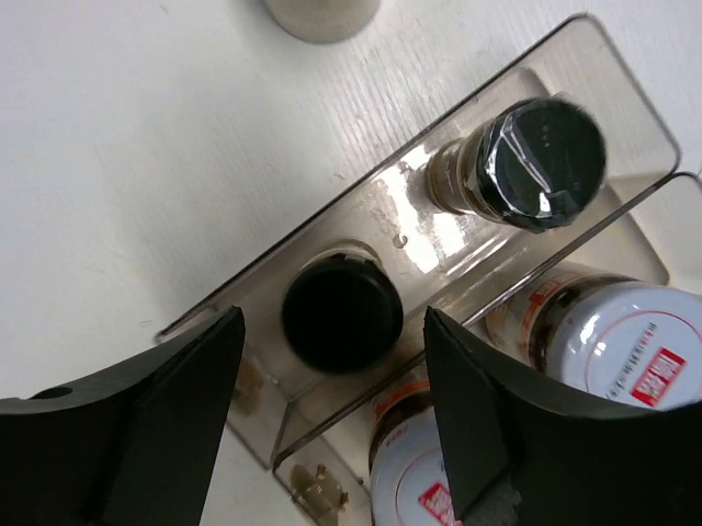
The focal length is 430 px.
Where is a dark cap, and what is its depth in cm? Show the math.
Location: (342, 306)
Edges: (315, 261), (367, 366)
Size in the image = sqrt((367 - 315)^2 + (366 - 261)^2) = 117 px
True size ≈ 3.8 cm
Distance from the camera = focal length * true size / size in the image = 430 * 3.8 / 117 = 14.0 cm
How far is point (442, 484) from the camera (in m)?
0.159
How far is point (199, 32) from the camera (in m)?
0.228
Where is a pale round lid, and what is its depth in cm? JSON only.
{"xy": [627, 344], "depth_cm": 15.2}
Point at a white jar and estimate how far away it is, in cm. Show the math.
Location: (313, 21)
Edges: (276, 21), (369, 21)
Size in the image = 369 - 276 = 93 px
True size ≈ 4.7 cm
Distance from the camera = focal length * true size / size in the image = 430 * 4.7 / 93 = 21.7 cm
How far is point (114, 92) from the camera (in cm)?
23.2
